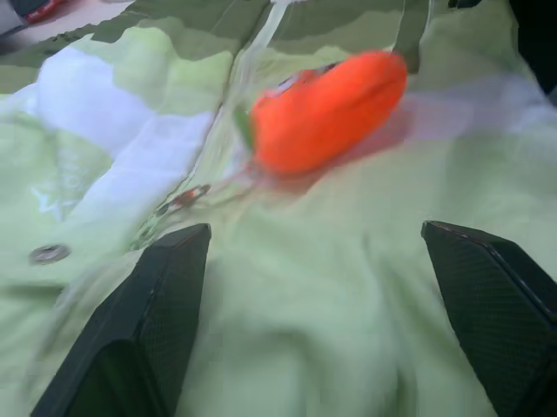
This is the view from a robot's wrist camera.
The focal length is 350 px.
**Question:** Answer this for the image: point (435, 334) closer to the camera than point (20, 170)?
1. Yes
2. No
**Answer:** 1.

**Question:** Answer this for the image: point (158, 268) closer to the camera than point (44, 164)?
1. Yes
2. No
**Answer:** 1.

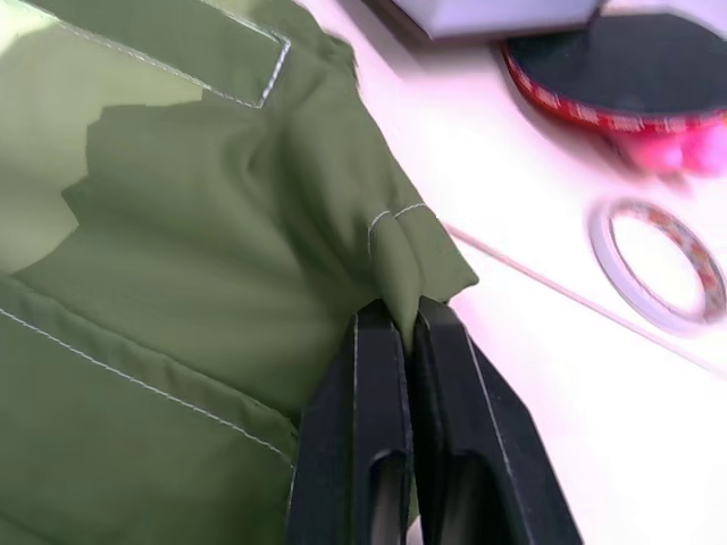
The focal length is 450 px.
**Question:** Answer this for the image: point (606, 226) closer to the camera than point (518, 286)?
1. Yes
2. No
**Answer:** 2.

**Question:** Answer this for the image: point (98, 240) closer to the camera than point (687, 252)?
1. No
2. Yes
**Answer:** 2.

